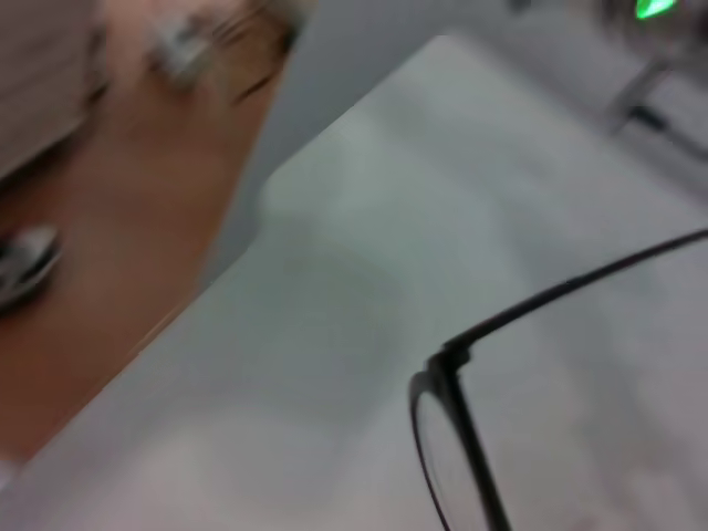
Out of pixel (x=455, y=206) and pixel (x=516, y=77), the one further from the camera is pixel (x=516, y=77).
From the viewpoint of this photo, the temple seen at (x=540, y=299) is 0.57 m away.
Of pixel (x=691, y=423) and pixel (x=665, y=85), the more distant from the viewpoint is pixel (x=665, y=85).
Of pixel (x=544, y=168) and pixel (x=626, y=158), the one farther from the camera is pixel (x=626, y=158).
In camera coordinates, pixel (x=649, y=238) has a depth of 0.72 m.
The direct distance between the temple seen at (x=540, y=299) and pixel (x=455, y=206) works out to 0.11 m.
